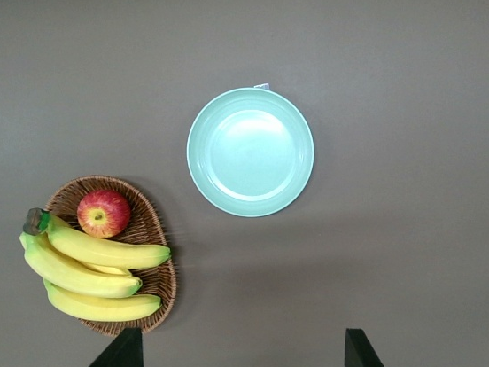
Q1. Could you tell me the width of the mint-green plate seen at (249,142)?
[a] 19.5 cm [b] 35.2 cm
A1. a

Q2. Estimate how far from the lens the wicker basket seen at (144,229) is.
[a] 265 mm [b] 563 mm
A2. b

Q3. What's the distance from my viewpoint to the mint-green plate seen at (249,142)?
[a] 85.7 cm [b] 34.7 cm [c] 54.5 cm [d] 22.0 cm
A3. c

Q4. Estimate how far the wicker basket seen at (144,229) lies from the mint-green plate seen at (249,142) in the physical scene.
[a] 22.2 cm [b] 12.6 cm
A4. a

